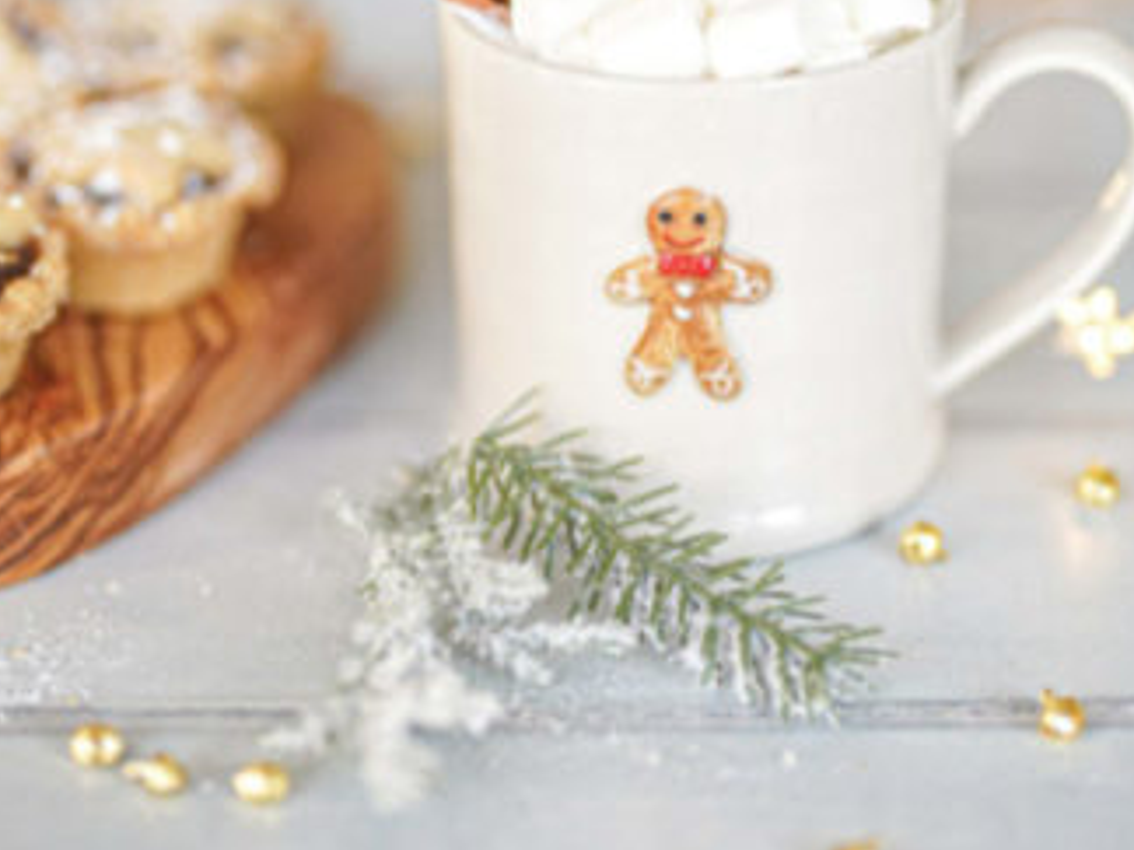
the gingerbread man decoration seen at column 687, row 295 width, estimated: 26 mm.
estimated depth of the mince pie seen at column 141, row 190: 569 mm.
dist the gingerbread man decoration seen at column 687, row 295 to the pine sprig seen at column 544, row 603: 57 mm.
